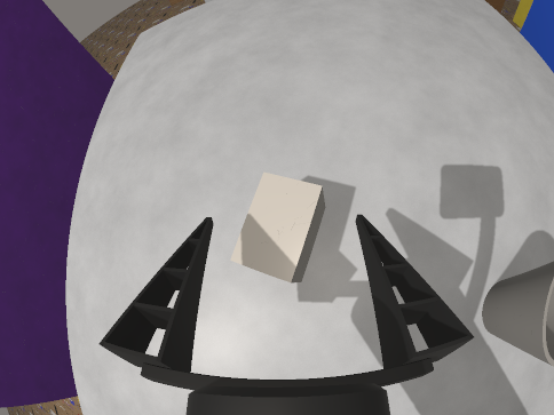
Euclidean distance the block near (281, 228) to the cup near (523, 298) (centimeters) ... 16.7
the spot at (516, 140) ↔ the spot at (427, 382) distance (centimeters) ... 25.6
the spot at (427, 382) distance to camera (centimeters) ... 13.1
est. distance the spot at (434, 274) to the spot at (15, 189) (centimeters) ... 64.6
